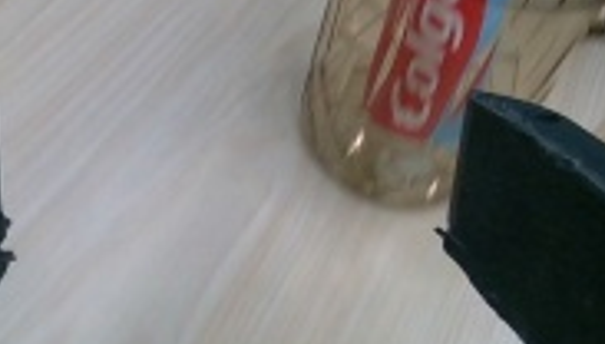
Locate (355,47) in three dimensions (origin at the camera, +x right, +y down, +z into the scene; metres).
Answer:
(0.015, -0.037, 0.219)

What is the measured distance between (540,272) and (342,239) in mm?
165

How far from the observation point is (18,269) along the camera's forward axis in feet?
0.727

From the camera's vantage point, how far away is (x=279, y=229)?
25.2 cm

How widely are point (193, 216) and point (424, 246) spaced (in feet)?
0.261

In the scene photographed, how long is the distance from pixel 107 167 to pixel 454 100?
0.118 meters

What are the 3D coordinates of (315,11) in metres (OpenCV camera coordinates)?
(0.005, -0.071, 0.317)

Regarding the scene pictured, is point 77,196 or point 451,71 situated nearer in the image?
point 451,71

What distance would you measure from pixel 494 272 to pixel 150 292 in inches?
5.89

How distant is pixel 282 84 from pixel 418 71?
87 mm

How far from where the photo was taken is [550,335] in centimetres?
9.0

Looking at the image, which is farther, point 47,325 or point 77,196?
point 77,196

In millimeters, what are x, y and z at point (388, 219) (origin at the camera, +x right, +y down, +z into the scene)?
(29, 16, 264)

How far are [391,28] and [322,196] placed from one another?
7.8 cm

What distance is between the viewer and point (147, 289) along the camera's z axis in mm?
228

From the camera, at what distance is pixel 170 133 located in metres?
0.263

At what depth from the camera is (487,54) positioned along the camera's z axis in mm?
203

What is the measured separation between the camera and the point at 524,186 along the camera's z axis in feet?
0.305

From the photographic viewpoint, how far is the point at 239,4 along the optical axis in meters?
0.309

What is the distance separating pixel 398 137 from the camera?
23.7cm
